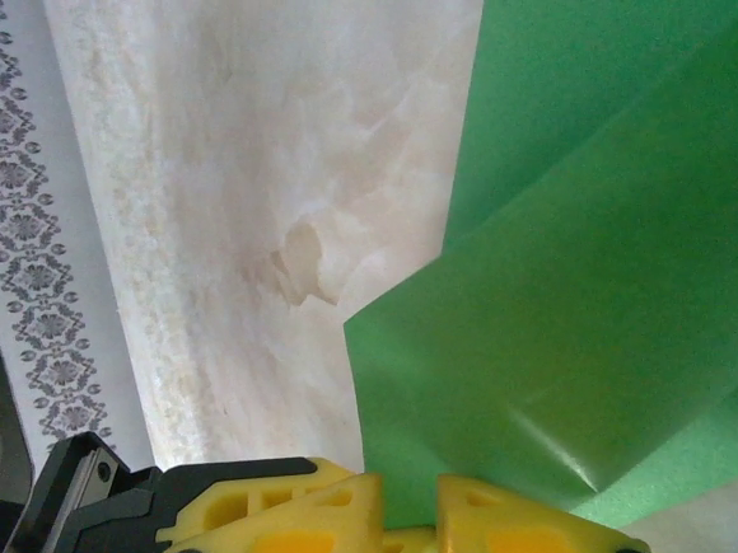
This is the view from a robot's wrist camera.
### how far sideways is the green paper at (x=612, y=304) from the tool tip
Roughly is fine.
Roughly 0.03m to the right for the green paper at (x=612, y=304).

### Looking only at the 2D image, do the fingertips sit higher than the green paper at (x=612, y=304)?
No.

